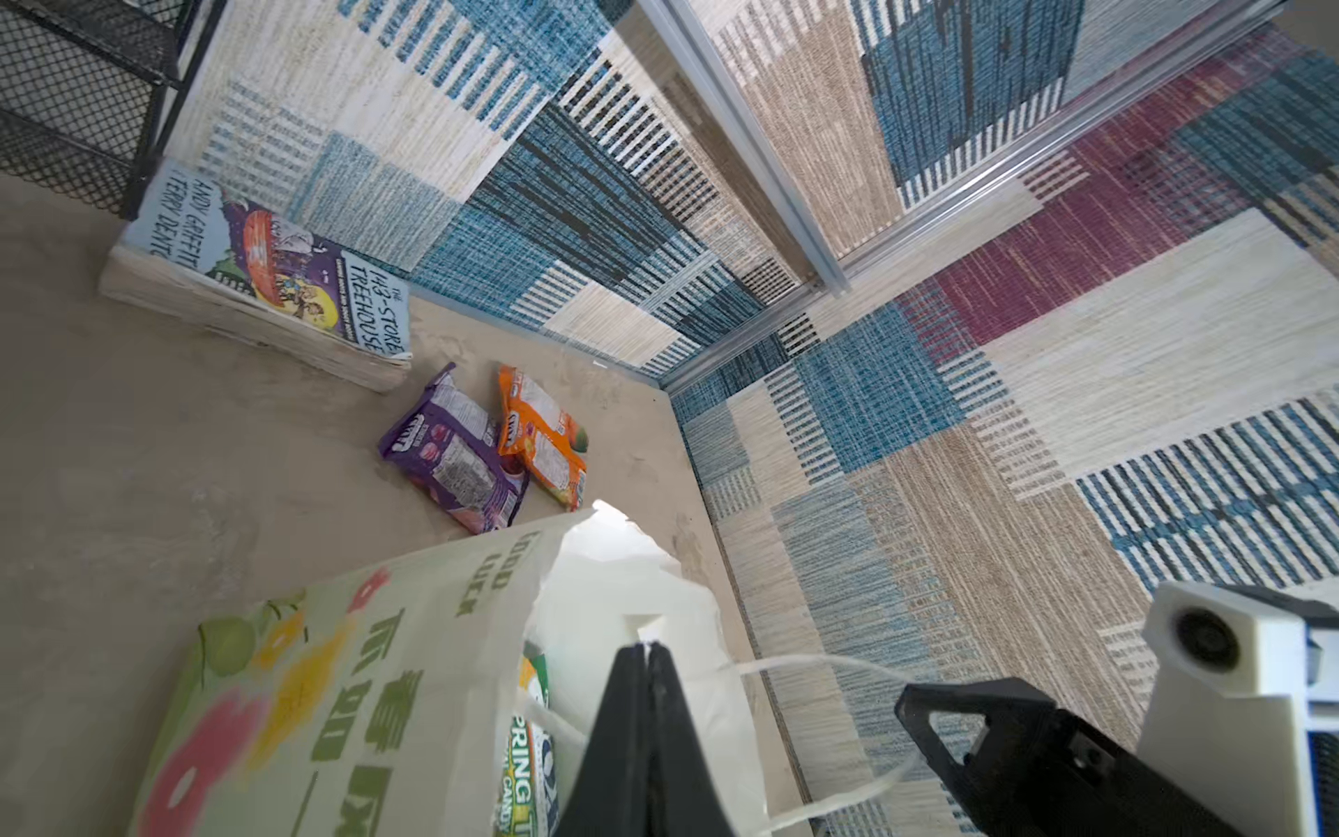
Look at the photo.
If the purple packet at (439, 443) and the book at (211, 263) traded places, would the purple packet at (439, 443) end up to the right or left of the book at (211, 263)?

left

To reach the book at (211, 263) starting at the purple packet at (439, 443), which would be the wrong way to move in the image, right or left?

right

